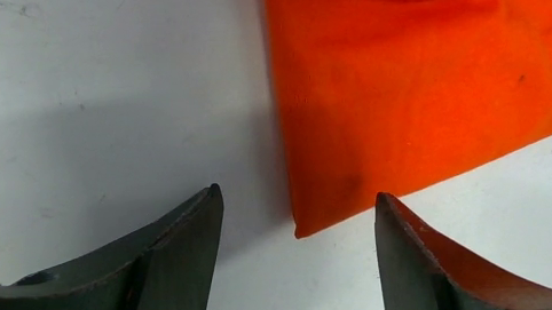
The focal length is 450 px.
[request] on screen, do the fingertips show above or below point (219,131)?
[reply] In the camera image, the fingertips are below point (219,131).
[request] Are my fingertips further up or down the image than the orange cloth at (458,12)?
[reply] In the image, the fingertips appear further down.
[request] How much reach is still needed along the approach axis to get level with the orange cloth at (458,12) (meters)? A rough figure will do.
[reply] 0.07 m or so.
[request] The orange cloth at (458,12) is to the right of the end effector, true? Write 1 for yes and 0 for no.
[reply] 1
